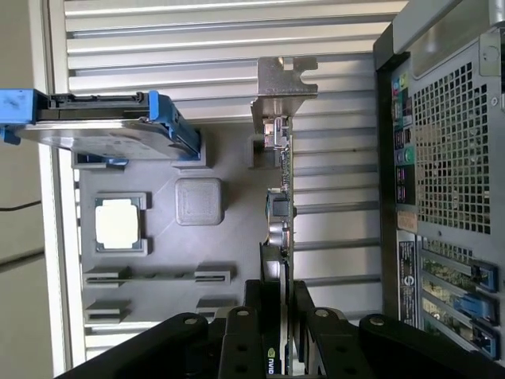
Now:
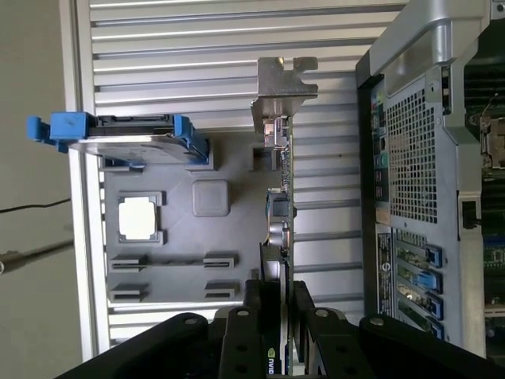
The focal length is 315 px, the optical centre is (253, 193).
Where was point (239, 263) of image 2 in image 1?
[237, 276]
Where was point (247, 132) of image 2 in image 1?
[246, 123]
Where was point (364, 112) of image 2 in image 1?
[383, 100]
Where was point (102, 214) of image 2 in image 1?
[78, 219]
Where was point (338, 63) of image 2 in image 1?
[352, 43]
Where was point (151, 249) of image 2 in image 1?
[134, 260]
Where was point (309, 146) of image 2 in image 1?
[318, 139]
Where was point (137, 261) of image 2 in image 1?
[117, 275]
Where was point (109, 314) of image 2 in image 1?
[85, 334]
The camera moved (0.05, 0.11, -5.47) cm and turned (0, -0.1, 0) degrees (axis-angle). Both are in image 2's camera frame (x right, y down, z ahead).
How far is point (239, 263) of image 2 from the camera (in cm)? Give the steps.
Same point in image 1: (237, 276)
Lens distortion: small
With the camera's turn undone = (237, 276) rotated by (0, 0.1, 0) degrees = (238, 276)
Shift in y = 276 - 263 = 13 px
Pixels from centre = 276 - 193 = 83 px
Depth = (focal length * move down - pixels from centre * move ahead) / shift = (315 * 0.11 - 83 * (-5.47)) / 13 = (34.65 - (-454.01)) / 13 = 488.66 / 13 = 37.6 cm
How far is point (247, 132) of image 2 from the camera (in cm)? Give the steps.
Same point in image 1: (246, 123)
Lens distortion: small
With the camera's turn undone = (246, 123) rotated by (0, 0.1, 0) degrees = (247, 123)
Shift in y = 123 - 132 = -9 px, too small to triangulate
Depth: about 38.2 cm
